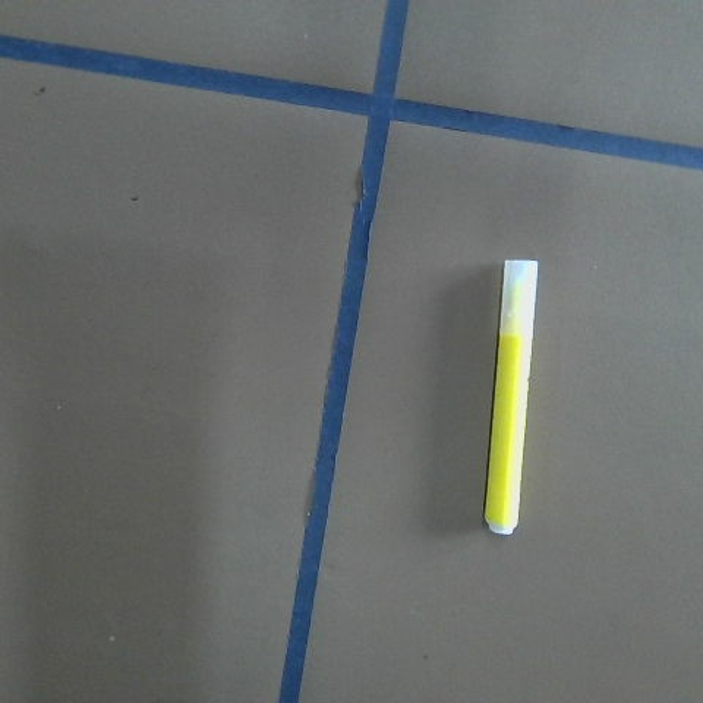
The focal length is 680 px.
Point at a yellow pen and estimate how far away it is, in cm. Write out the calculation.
Location: (519, 299)
Opposite edges: (499, 534), (521, 261)
Size in pixels = sqrt((521 - 499)**2 + (534 - 261)**2) = 274 px
Real size ~ 13.6 cm
Depth = focal length * real size / size in pixels = 680 * 13.6 / 274 = 33.8 cm
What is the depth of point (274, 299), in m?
0.342
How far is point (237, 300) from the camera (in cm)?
34.2
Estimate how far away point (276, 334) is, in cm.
34.3
